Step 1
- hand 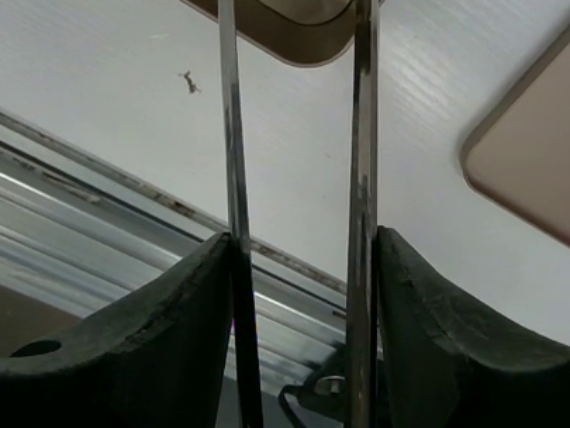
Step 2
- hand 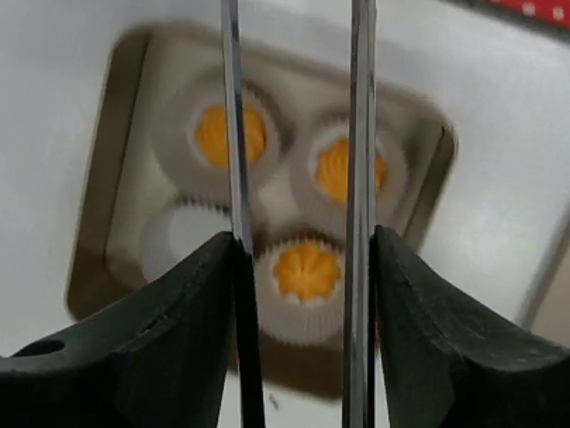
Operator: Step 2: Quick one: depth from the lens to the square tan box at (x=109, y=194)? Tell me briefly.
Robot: About 352 mm.
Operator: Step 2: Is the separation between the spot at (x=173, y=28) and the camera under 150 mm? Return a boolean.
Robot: False
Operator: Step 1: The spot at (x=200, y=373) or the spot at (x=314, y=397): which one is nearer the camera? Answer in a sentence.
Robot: The spot at (x=200, y=373) is closest.
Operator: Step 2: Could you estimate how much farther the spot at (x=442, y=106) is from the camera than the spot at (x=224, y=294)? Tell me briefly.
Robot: Something like 202 mm.
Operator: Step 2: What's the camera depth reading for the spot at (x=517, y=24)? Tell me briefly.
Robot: 298 mm, roughly.
